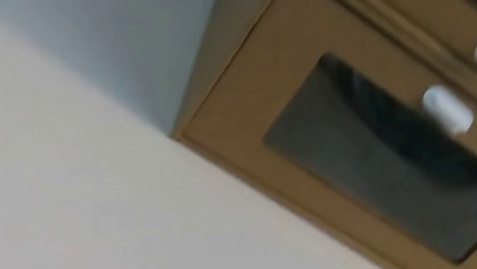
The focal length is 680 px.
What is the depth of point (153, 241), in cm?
32.5
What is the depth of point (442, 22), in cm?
39.1
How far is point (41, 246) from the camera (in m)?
0.288
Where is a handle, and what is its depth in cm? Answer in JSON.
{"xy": [442, 104], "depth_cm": 40.3}
